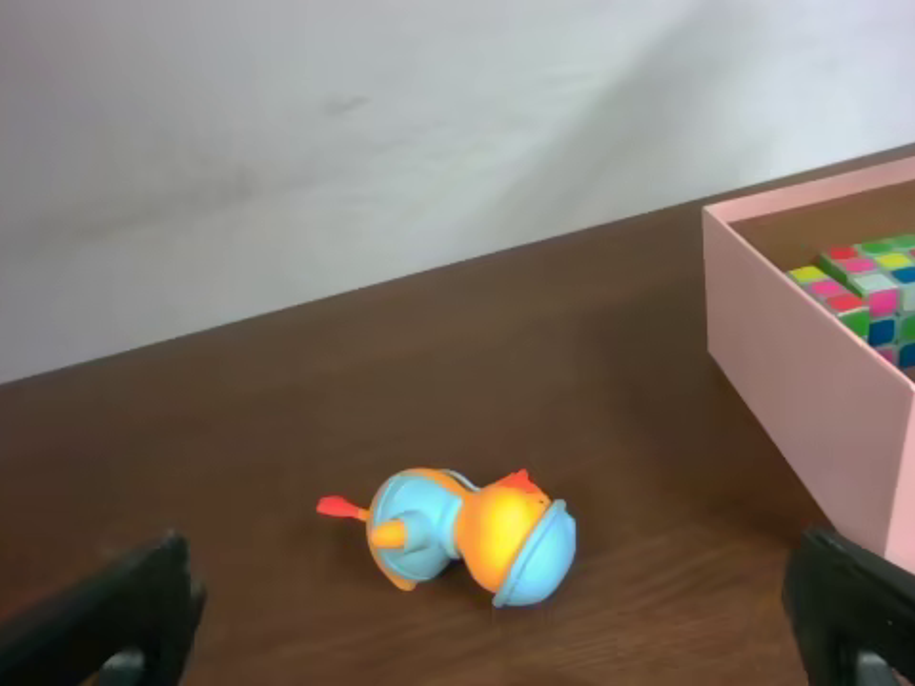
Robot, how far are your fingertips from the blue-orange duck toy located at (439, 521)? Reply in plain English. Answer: From the fingertips, the distance to the blue-orange duck toy located at (439, 521) comes to 18.9 cm.
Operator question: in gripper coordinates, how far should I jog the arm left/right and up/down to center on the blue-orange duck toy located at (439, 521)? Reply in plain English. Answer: The in-plane displacement from the gripper axis to the blue-orange duck toy located at (439, 521) amounts to 2.6 cm to the left and 12.1 cm down.
